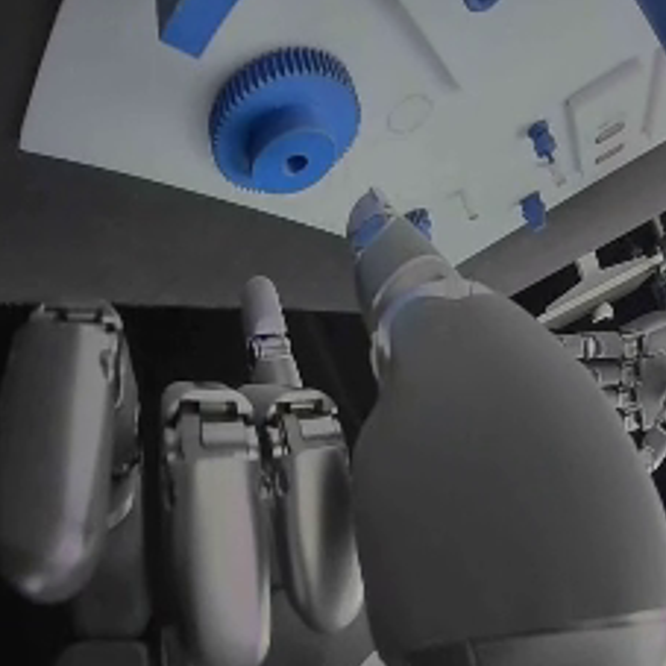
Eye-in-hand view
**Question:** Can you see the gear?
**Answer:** Yes.

